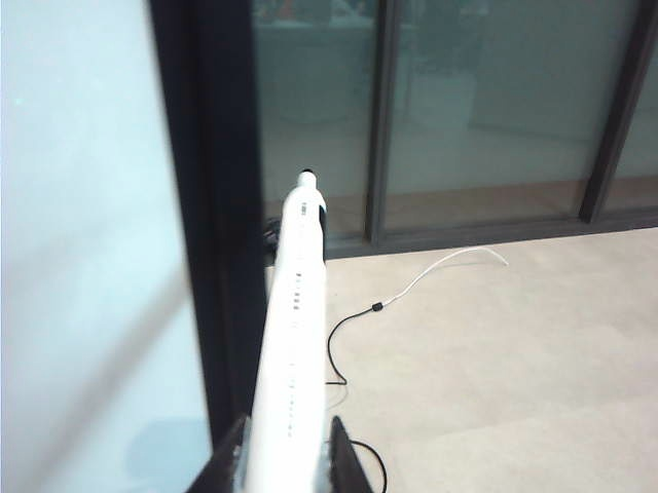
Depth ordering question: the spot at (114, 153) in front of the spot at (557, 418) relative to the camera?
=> yes
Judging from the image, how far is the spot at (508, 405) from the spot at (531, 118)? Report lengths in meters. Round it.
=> 1.2
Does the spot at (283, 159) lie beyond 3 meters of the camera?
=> no
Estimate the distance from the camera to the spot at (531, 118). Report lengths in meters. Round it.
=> 1.9
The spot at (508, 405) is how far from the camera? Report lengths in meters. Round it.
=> 1.3
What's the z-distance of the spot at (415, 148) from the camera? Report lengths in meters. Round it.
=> 1.8
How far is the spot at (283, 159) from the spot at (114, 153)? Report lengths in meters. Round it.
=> 1.6
